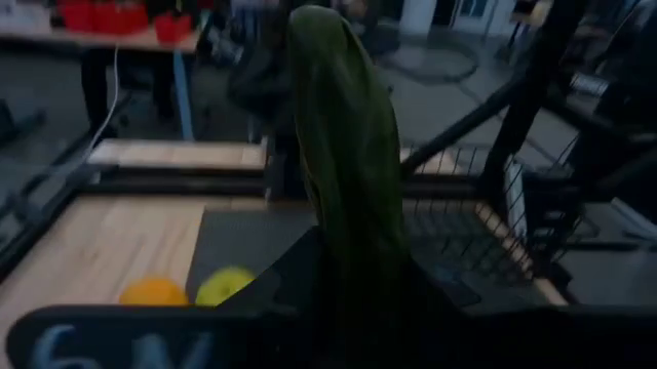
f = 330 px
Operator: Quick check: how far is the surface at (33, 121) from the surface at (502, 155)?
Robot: The distance from the surface at (33, 121) to the surface at (502, 155) is 3.08 metres.
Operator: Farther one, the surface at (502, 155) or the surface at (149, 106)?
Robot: Comparing how far the surface at (502, 155) and the surface at (149, 106) are from the camera, the farther is the surface at (149, 106).
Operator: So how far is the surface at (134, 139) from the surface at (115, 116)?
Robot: The surface at (134, 139) and the surface at (115, 116) sit about 0.31 metres from each other.
